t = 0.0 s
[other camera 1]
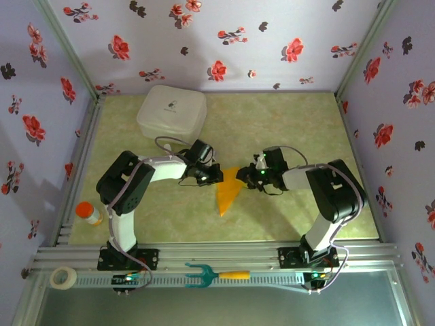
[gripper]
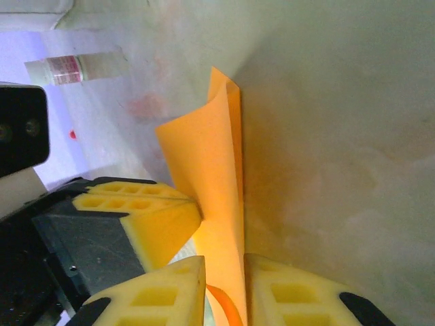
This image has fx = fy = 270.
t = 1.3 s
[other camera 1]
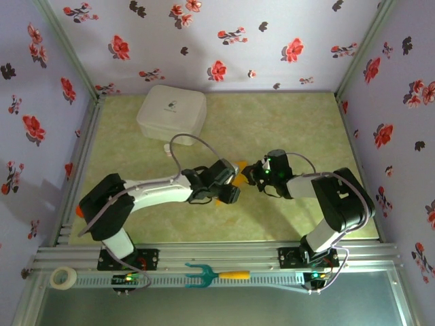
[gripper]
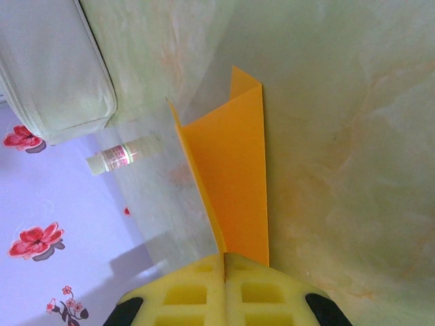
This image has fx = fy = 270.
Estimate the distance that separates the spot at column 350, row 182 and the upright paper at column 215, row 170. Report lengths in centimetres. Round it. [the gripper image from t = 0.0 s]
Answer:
They're about 6 cm apart.
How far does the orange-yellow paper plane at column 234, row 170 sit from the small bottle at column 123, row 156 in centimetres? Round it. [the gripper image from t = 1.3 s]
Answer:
Looks like 28 cm.
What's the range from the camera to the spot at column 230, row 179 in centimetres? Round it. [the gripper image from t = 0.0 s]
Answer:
11 cm.
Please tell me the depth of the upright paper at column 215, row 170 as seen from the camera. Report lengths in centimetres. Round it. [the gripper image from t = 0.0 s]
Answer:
The upright paper at column 215, row 170 sits about 11 cm away.
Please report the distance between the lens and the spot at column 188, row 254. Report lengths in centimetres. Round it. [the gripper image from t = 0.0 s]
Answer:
It's roughly 19 cm from the lens.
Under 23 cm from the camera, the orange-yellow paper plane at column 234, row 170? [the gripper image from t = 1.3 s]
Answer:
Yes
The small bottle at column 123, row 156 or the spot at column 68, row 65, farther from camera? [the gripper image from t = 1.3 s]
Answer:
It would be the small bottle at column 123, row 156.
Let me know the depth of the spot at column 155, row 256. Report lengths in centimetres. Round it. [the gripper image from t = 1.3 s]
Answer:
The camera is 57 cm from the spot at column 155, row 256.
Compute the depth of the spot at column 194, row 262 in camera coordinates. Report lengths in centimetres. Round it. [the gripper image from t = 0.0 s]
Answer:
8 cm or so.
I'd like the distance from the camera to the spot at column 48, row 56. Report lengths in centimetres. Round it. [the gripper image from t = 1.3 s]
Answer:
I'd say 25 cm.
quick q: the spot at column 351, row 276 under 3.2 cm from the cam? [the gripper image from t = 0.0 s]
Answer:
No
